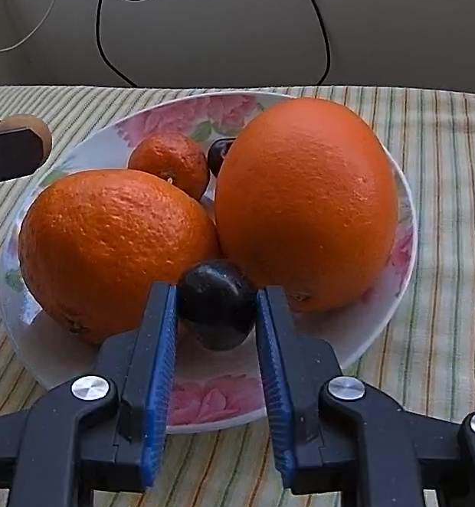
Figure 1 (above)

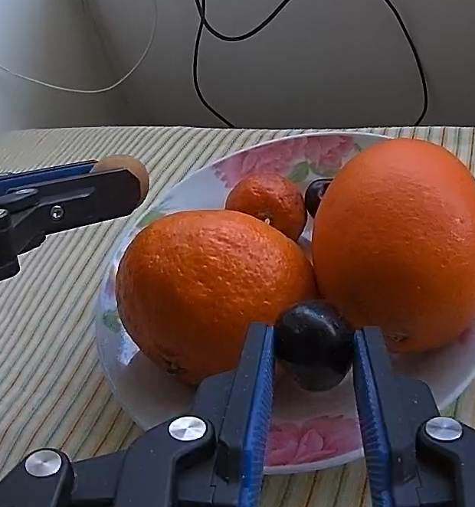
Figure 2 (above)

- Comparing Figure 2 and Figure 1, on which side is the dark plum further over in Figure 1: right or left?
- Left
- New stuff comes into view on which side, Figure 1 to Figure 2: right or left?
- Left
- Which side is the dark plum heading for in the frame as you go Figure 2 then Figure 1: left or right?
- Left
